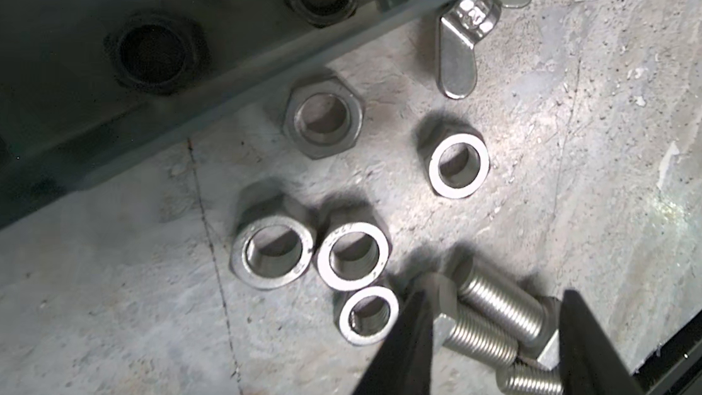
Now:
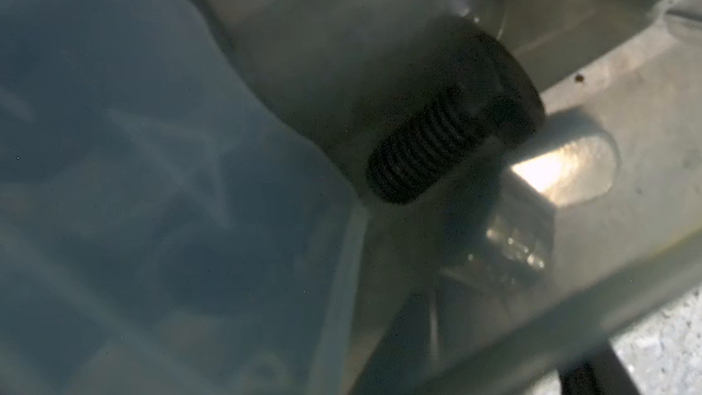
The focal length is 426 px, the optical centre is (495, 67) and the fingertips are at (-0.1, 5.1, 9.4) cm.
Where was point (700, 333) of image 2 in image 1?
[579, 119]
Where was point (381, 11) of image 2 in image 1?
out of view
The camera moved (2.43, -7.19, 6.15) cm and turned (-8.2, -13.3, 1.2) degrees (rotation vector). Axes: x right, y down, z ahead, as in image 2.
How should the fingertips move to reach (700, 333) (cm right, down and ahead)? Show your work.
Match in image 1: (579, 119)
Lens distortion: small
Without the rotation = (579, 119) rotated by (8.2, 13.3, -1.2) degrees = (688, 56)
Parallax in y = 56 − 333 = -277 px
Pixels from centre = 56 − 67 = -11 px
Depth = (focal length × move down − pixels from centre × move ahead) ÷ parallax = (426 × (-7.19) − (-11) × 6.15) ÷ (-277) = (-3062.94 − (-67.65)) ÷ (-277) = -2995.29 ÷ (-277) = 10.8 cm
Right of the camera ≈ 5.2 cm
Down from the camera ≈ 6.3 cm
Offset = (right, down, depth) − fingertips = (5.2, 6.3, 10.8) − (-0.1, 5.1, 9.4) = (5.3, 1.2, 1.4) cm
Between the fingers? no
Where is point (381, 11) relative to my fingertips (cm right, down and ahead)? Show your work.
Match in image 1: out of view, so can't triangulate
Estimated depth ≈ 7.9 cm
Right of the camera = (x − centre x) × depth ÷ focal length = (381 − 495) × 7.9 ÷ 426 = -2.1 cm
Down from the camera = (y − centre y) × depth ÷ focal length = (11 − 67) × 7.9 ÷ 426 = -1.0 cm
Offset = (right, down, depth) − fingertips = (-2.1, -1.0, 7.9) − (-0.1, 5.1, 9.4) = (-2.0, -6.1, -1.5) cm
Between the fingers? no
